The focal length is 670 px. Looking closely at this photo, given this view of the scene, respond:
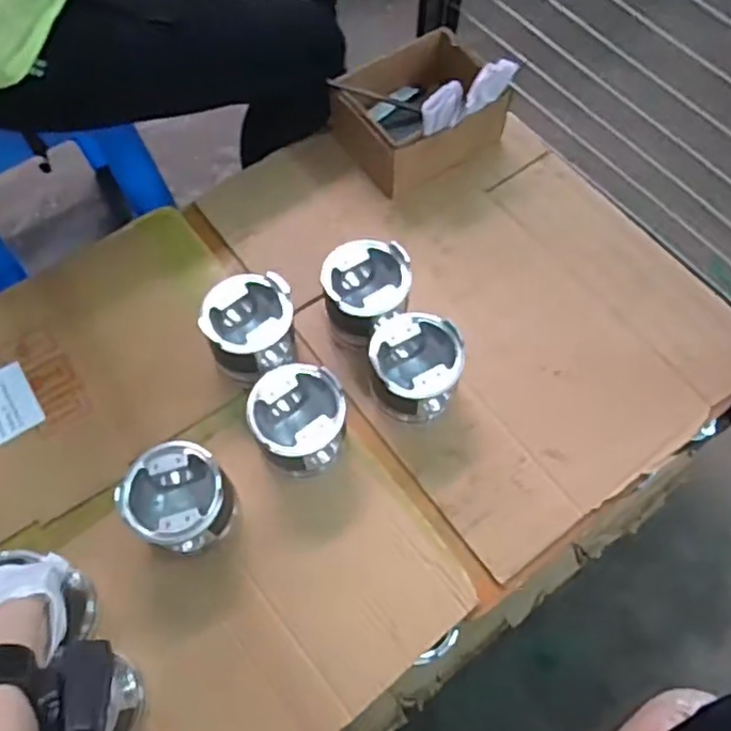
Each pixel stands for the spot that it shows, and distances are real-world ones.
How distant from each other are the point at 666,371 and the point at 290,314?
1.469 feet

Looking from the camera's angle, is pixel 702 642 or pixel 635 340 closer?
pixel 635 340

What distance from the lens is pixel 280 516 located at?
2.367 ft

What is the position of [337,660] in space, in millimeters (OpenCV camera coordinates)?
(-28, 294, 665)

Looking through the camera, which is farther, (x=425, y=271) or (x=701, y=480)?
(x=701, y=480)

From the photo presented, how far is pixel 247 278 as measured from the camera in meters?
0.754

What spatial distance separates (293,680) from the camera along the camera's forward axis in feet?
2.155

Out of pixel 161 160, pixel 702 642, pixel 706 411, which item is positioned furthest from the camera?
pixel 161 160

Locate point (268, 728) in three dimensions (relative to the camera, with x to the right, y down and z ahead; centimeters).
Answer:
(-9.3, 34.8, 64.1)

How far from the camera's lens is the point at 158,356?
2.679 ft

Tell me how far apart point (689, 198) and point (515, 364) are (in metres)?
0.302

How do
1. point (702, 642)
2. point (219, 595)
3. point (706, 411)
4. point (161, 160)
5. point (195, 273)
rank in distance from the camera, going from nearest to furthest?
point (219, 595), point (706, 411), point (195, 273), point (702, 642), point (161, 160)

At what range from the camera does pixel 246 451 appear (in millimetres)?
766

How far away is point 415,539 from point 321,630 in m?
0.135

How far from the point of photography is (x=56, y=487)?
788 millimetres

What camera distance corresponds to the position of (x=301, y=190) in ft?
2.942

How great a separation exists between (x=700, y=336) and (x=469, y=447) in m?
0.313

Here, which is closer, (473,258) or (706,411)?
(706,411)

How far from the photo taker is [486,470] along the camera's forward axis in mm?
749

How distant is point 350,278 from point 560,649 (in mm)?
647

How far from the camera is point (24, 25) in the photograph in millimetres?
662

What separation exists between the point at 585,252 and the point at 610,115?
7.21 inches

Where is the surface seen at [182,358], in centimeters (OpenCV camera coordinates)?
(-22.7, -0.9, 82.6)
